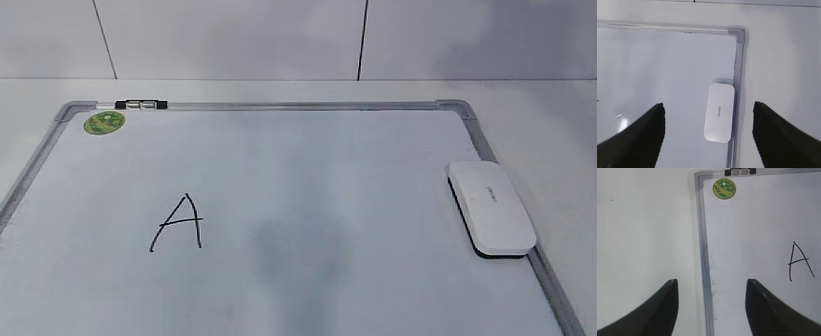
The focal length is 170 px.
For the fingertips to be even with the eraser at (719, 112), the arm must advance twenty-two centimetres.
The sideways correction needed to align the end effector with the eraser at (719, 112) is three centimetres right.
